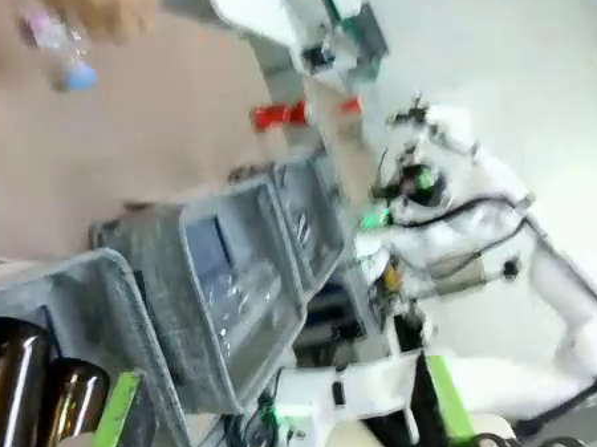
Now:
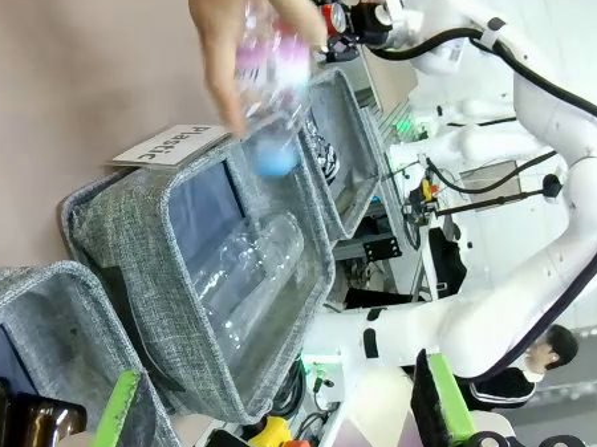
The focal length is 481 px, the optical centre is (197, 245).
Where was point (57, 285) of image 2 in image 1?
[96, 270]
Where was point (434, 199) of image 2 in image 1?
[399, 289]
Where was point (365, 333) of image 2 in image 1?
[334, 385]
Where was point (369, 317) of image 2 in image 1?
[338, 368]
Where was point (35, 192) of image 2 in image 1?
[73, 214]
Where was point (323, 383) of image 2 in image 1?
[294, 435]
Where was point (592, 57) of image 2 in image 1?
[552, 145]
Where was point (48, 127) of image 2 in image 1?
[84, 167]
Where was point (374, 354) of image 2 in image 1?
[342, 405]
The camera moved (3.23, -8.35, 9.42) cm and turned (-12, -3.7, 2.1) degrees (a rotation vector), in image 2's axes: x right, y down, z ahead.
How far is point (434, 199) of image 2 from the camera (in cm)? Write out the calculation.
In image 1: (399, 289)
Lens distortion: too large to triangulate
Depth ≈ 206.0 cm
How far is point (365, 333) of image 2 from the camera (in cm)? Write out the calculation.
In image 1: (334, 385)
Lens distortion: too large to triangulate
Depth ≈ 83.4 cm
